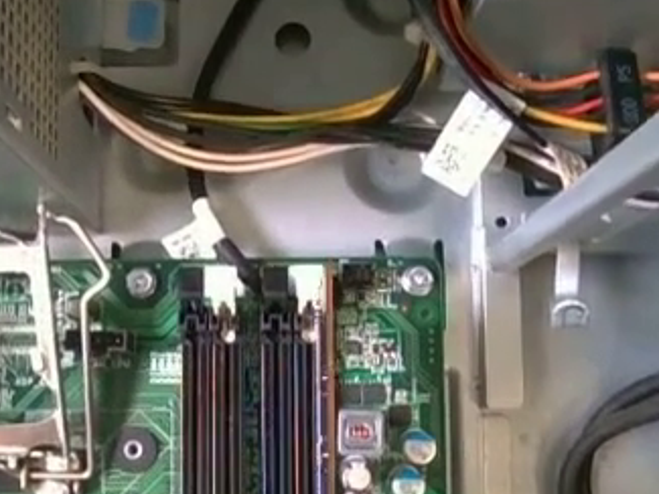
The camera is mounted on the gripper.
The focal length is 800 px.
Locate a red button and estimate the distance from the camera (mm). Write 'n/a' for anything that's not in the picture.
n/a

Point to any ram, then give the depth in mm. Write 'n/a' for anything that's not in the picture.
(331, 422), 198 mm

